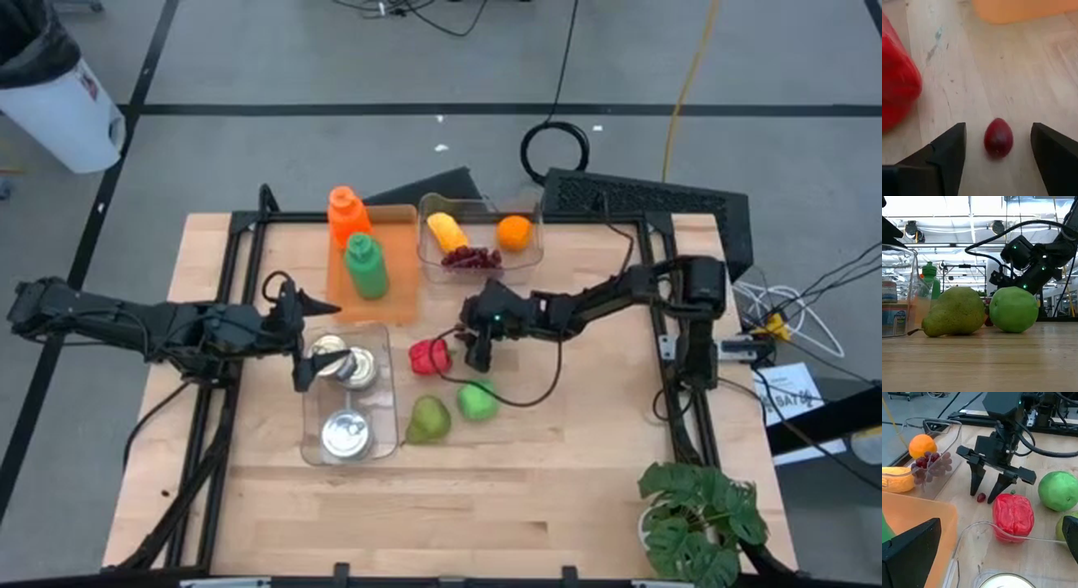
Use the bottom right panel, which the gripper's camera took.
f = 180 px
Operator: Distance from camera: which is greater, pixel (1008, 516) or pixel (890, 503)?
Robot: Pixel (890, 503).
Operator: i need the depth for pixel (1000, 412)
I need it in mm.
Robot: 278 mm.
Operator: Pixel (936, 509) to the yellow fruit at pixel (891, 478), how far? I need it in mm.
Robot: 107 mm.
